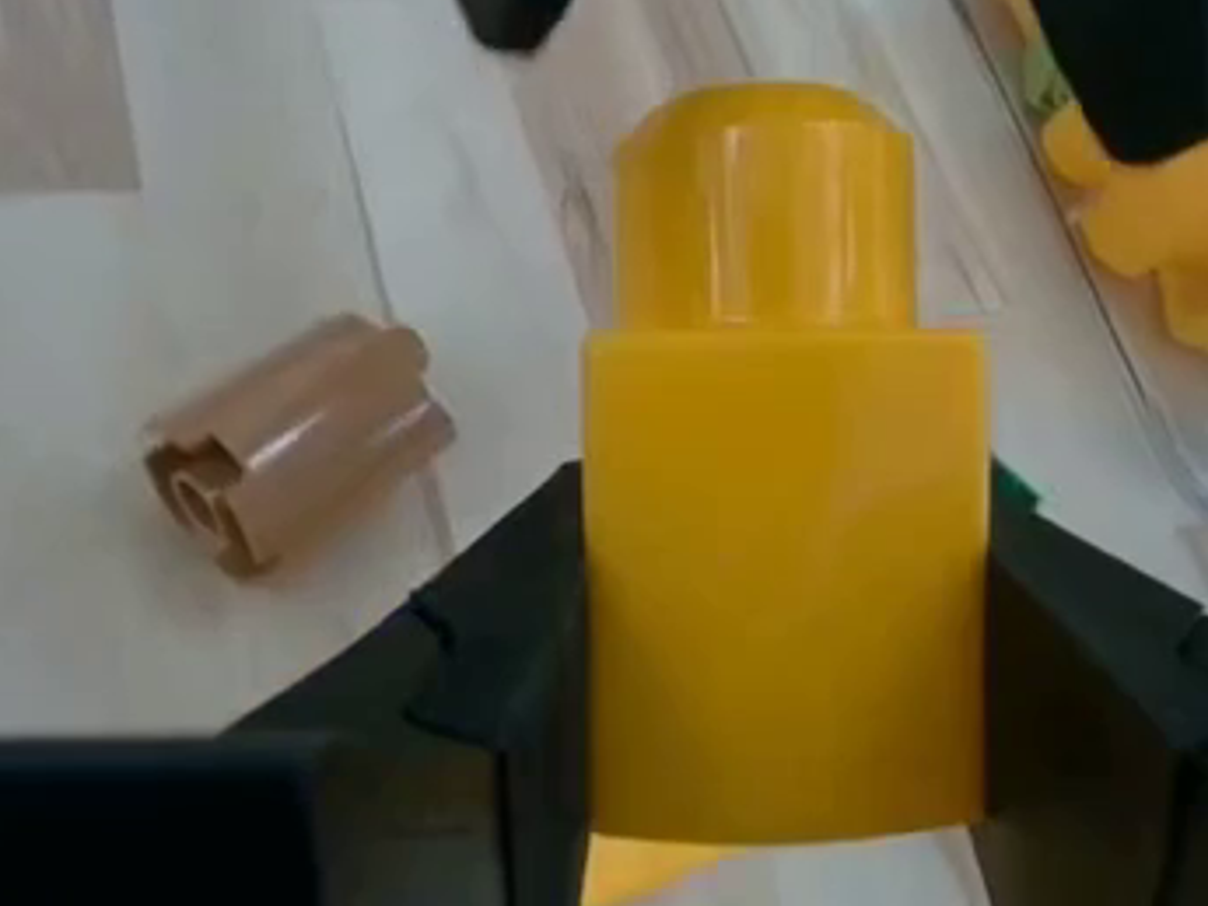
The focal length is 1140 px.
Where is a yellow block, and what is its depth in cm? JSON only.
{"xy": [782, 414], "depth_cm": 8.4}
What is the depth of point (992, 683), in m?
0.085
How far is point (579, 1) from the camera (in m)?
0.308
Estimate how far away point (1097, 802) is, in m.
0.069
